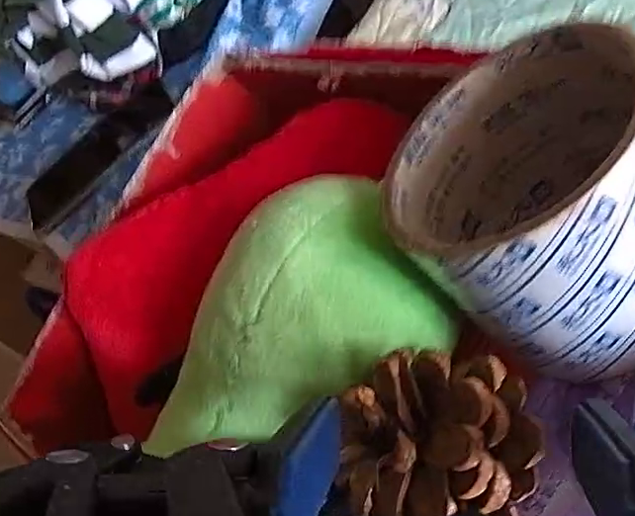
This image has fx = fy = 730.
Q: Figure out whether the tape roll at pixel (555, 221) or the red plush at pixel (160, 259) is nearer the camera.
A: the tape roll
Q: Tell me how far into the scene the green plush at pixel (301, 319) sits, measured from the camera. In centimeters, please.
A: 19.2 cm
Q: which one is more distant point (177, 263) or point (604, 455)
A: point (177, 263)
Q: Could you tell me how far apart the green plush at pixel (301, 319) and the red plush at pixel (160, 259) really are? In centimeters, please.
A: 8.0 cm
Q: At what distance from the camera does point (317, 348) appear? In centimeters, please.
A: 19.1 cm
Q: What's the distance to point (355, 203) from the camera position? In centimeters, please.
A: 20.5 cm
